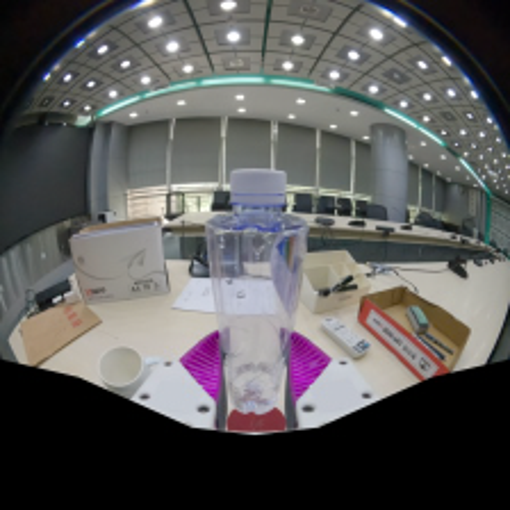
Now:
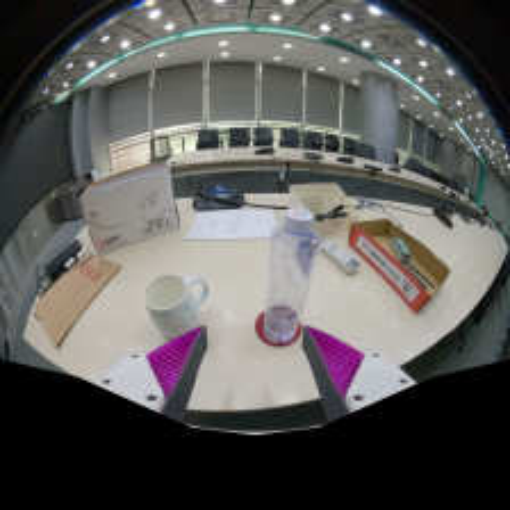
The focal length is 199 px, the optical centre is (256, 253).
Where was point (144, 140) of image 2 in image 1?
[161, 192]
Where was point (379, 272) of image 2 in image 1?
[392, 351]
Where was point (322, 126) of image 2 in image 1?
[335, 189]
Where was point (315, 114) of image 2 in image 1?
[328, 177]
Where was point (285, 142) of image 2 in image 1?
[299, 207]
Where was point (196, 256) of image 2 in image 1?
[178, 328]
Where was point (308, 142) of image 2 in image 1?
[321, 207]
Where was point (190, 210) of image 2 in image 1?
[184, 275]
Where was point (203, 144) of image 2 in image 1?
[218, 206]
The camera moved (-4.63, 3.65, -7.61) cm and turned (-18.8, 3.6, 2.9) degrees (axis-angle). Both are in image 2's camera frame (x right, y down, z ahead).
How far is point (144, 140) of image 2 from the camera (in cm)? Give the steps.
In image 1: (161, 192)
Lens distortion: too large to triangulate
Depth by eye ≈ 375.8 cm
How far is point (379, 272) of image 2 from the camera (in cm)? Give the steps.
In image 1: (392, 351)
Lens distortion: too large to triangulate
Depth by eye ≈ 48.0 cm
